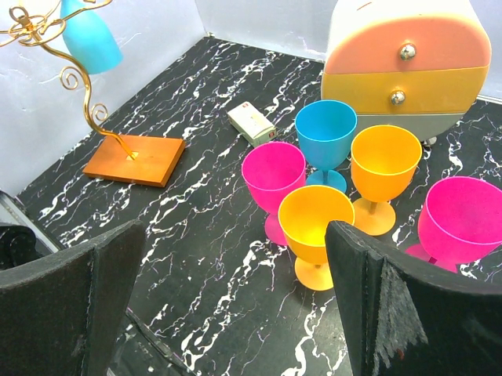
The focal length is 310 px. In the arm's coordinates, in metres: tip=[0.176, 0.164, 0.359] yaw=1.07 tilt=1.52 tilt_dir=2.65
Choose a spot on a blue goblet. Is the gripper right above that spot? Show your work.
Blue goblet: at (325, 123)
Spot straight below the gripper: (298, 349)
Error right in the image ~ 0.083 m
Error up in the image ~ 0.286 m
Image right, in the arm's axes = (cos(yaw), sin(yaw)) = (cos(1.07), sin(1.07)) = (0.480, 0.877)
Image up, in the arm's axes = (-sin(yaw), cos(yaw)) = (-0.877, 0.480)
Move = error right * image right + error up * image up = 0.083 * (0.480, 0.877) + 0.286 * (-0.877, 0.480) = (-0.211, 0.210) m
Goal = tip + move = (0.176, 0.164) + (-0.211, 0.210) = (-0.035, 0.374) m
Length of the move = sqrt((-0.211)**2 + 0.210**2) = 0.298 m
Lined up (within 0.02 m)? 0.298 >= 0.02, so no
